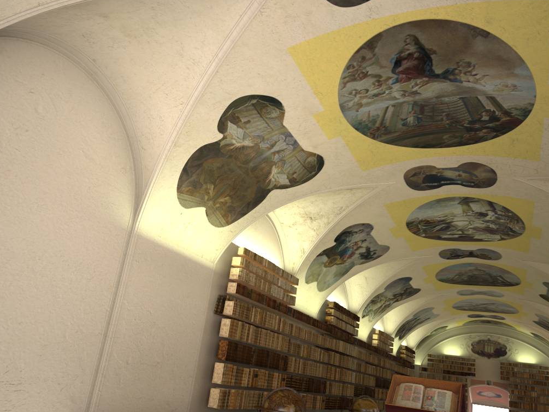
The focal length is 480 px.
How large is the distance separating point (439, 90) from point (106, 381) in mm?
8677

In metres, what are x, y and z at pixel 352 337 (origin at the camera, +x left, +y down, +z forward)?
(-3.49, 5.91, 21.69)

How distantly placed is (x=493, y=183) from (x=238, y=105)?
25.5 feet

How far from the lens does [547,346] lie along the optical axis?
3441 cm

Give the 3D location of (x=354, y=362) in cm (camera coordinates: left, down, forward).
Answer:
(-362, 711, 2187)

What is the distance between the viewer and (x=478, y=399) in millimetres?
37131

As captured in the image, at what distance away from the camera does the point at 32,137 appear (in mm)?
8001

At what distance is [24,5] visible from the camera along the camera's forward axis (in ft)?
21.7

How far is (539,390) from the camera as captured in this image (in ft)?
108

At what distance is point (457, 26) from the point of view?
8.05 meters

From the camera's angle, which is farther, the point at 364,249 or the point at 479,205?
the point at 364,249

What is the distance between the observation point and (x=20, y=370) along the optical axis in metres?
7.68

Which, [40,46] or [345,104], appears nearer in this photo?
[40,46]

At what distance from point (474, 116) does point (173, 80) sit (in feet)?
20.8

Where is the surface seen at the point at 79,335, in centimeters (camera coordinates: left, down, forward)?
(354, 234, 875)

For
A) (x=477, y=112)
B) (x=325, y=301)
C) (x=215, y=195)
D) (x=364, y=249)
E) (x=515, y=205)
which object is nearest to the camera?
(x=477, y=112)

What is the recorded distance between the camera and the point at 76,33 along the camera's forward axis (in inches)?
322

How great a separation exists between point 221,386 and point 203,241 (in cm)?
411

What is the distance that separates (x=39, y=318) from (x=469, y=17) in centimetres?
856

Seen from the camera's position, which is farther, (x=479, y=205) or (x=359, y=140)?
(x=479, y=205)

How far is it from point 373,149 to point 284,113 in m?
2.95

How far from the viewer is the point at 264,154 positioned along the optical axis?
11363 millimetres

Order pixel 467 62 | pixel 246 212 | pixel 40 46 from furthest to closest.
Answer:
pixel 246 212 > pixel 467 62 > pixel 40 46
